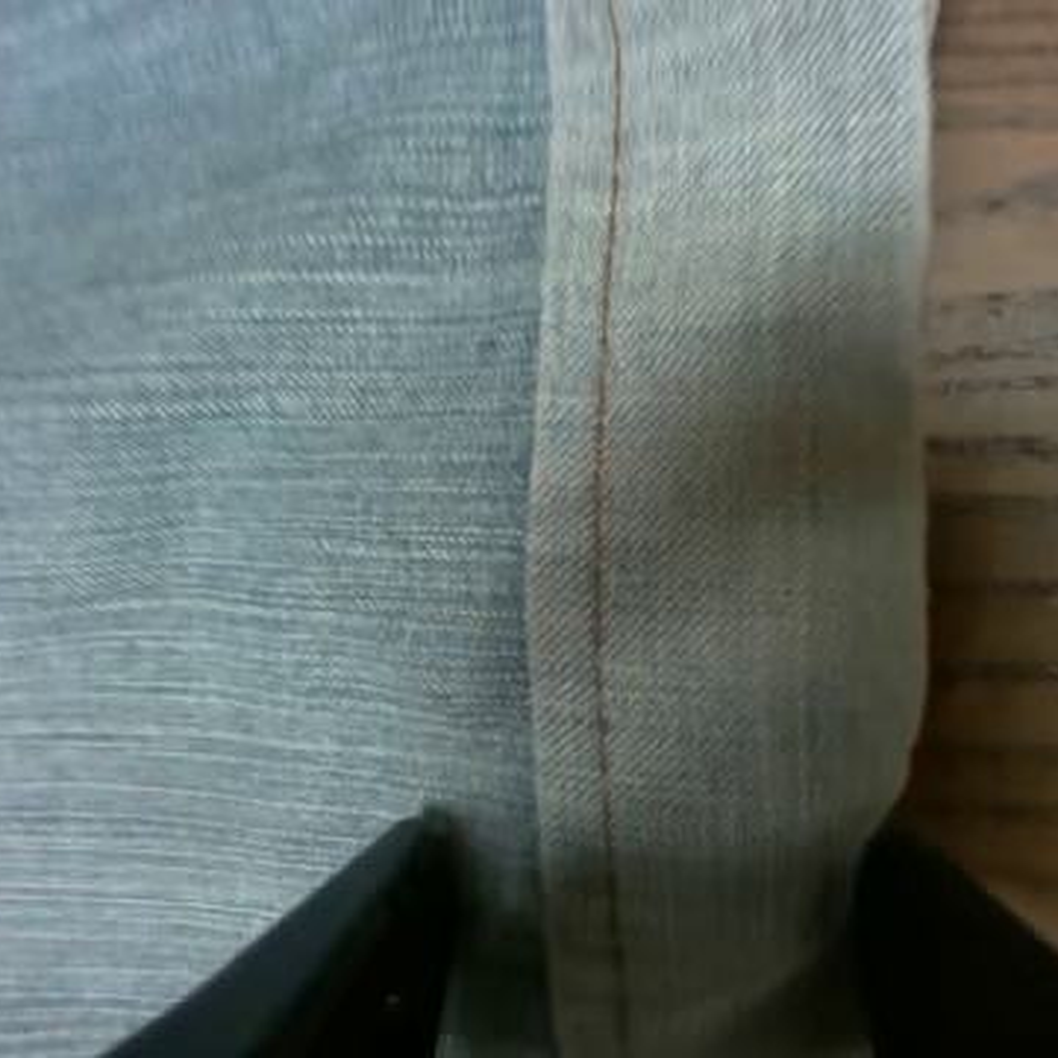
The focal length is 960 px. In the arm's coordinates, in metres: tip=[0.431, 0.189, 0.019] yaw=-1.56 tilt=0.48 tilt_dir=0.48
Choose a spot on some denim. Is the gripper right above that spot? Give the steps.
Denim: pixel (321, 454)
Going straight down, the gripper lands at: (697, 802)
Gap right in the picture ≈ -0.054 m
Gap up in the picture ≈ 0.046 m
Picture right, in the arm's axes = (cos(yaw), sin(yaw)) = (cos(-1.56), sin(-1.56)) = (0.011, -1.000)
Picture up, in the arm's axes = (-sin(yaw), cos(yaw)) = (1.000, 0.011)
Move = gap right * picture right + gap up * picture up = -0.054 * (0.011, -1.000) + 0.046 * (1.000, 0.011) = (0.045, 0.055) m
Goal = tip + move = (0.431, 0.189) + (0.045, 0.055) = (0.476, 0.244) m
Distance to move = sqrt(0.045^2 + 0.055^2) = 0.071 m
Lined up (within 0.02 m)? 0.071 >= 0.02, so no
